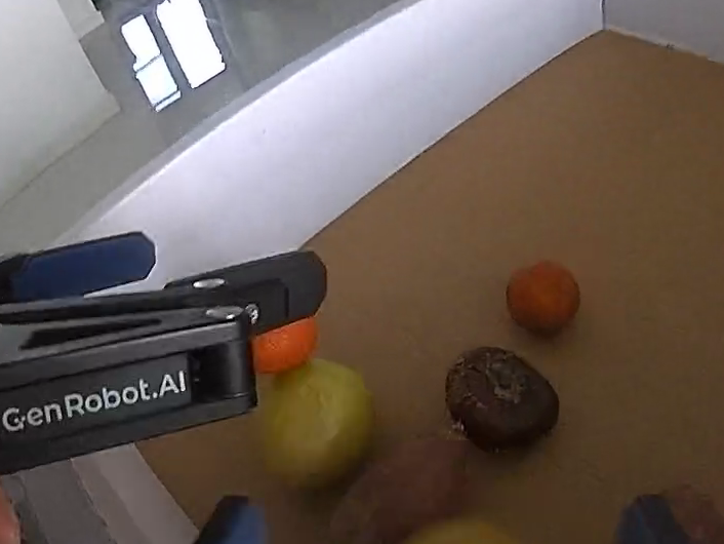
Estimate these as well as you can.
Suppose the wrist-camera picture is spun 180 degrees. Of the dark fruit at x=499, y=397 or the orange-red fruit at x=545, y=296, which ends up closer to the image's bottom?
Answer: The orange-red fruit.
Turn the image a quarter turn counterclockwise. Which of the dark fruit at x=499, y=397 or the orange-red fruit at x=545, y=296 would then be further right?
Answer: The dark fruit.
